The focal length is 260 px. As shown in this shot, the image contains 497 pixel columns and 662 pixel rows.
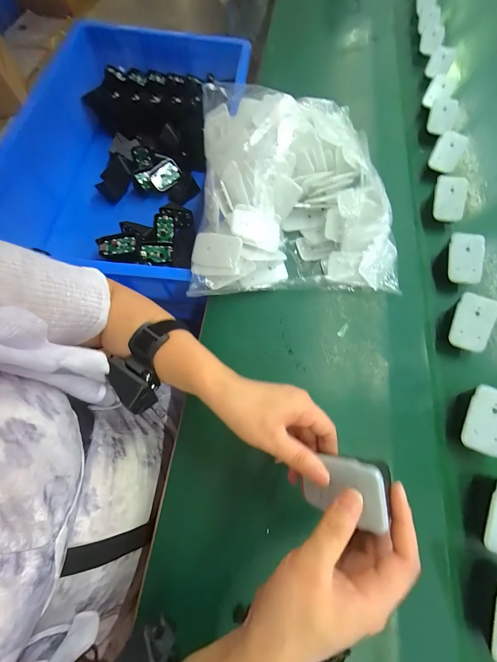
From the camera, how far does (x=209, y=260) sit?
35.7cm

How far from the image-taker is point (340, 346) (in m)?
0.346

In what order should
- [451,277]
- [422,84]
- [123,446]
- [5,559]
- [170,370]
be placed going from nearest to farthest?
[5,559], [170,370], [123,446], [451,277], [422,84]

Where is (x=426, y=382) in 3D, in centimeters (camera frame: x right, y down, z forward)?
(21.6, 6.2, 32.0)

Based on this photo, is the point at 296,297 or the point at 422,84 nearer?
the point at 296,297

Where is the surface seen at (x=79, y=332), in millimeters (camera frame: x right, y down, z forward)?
(-166, 1, 259)

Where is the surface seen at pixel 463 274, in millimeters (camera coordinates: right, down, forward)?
(289, -75, 353)

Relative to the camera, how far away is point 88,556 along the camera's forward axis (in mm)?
259

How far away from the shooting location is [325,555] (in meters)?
0.175

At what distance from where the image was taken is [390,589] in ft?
0.543

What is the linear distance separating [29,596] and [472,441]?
1.320ft

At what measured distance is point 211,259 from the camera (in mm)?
357

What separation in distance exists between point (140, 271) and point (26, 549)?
29.9 centimetres

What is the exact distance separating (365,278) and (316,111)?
0.265m

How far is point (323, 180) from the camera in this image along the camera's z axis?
392 millimetres

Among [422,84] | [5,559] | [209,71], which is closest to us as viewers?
[5,559]

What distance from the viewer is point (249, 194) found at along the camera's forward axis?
0.388 metres

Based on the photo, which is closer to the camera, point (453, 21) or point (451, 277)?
point (451, 277)

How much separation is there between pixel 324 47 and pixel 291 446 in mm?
1113

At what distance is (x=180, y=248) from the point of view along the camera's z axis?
0.546m

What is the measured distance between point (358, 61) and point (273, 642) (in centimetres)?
100.2

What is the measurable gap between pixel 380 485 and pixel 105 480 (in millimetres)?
277

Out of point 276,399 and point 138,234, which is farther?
point 138,234
